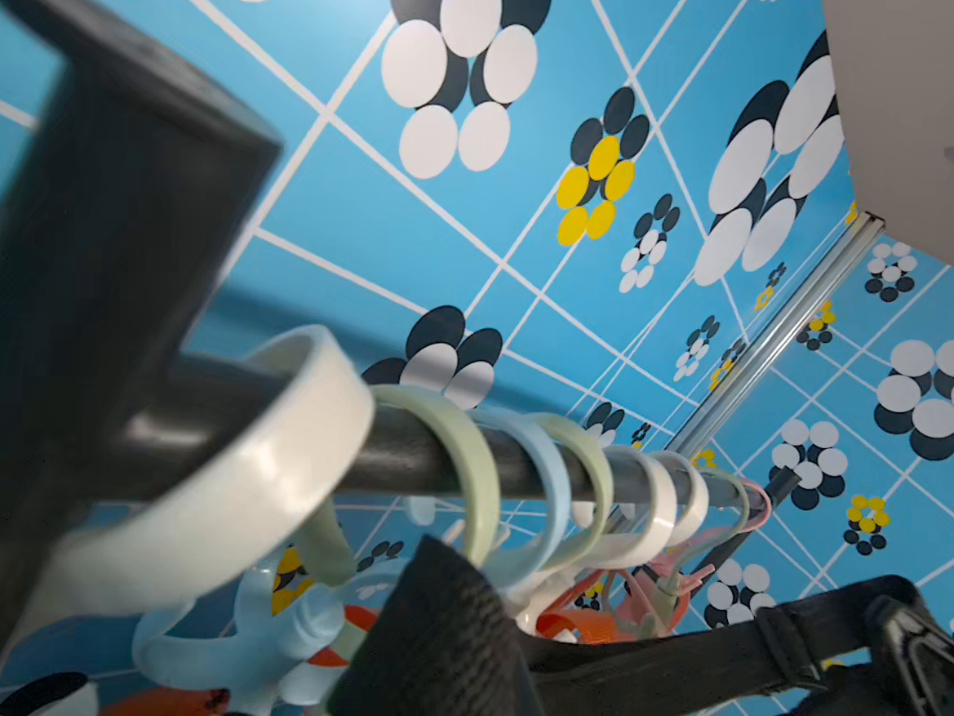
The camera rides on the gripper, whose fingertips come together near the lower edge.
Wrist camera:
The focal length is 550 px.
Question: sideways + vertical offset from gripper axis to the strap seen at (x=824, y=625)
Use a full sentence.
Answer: It's 15.8 cm to the right and 11.7 cm down in the gripper's frame.

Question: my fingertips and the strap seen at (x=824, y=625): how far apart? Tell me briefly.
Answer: The gap is 22.3 cm.

